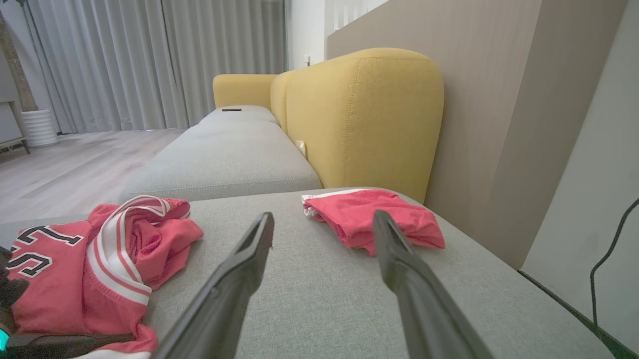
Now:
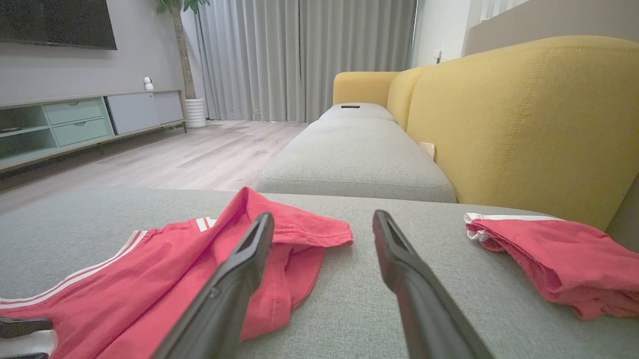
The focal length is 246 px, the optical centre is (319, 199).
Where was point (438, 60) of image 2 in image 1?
[308, 64]
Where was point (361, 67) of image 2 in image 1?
[241, 68]
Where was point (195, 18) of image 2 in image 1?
[23, 11]
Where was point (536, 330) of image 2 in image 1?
[338, 270]
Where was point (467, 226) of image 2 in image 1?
[304, 206]
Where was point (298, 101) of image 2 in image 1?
[177, 105]
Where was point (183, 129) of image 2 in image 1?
[25, 150]
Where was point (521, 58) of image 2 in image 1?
[344, 67]
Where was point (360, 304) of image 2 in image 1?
[200, 287]
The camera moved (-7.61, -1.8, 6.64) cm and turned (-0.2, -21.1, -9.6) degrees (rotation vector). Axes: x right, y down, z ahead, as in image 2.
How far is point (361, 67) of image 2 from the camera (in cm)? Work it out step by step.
In image 1: (241, 68)
Lens distortion: small
Without the rotation = (241, 68) rotated by (0.2, 21.1, 9.6) degrees = (356, 67)
Shift in x = 356 − 361 = -5 px, too small to triangulate
Depth by eye ≈ 338.1 cm
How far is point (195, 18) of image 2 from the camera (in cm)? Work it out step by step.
In image 1: (23, 11)
Lens distortion: too large to triangulate
Depth by eye ≈ 339.3 cm
